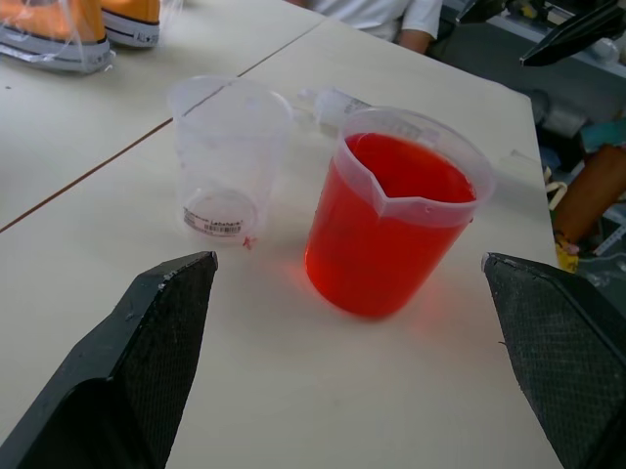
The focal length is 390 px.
Input: Quick one: depth of the spot at pixel <525, 114>, in cm?
Output: 62.2
Input: Estimate how far the spot at pixel <596, 422> lies from the spot at pixel <411, 119> in the physical scene. I need it in cm.
Output: 21.6
Input: Going by depth from the camera, is the spot at pixel <411, 119> the nearer one relative to the spot at pixel <551, 340>? (yes/no)
Output: no
Input: What's the distance from my viewpoint to the spot at pixel <607, 310>, in cm?
Output: 6.6
Input: I'd like the distance from the camera to the spot at pixel <23, 46>. I need it in cm.
Output: 34.6
Input: What distance separates the spot at pixel <408, 33> from the camera, in cm?
Output: 95.8
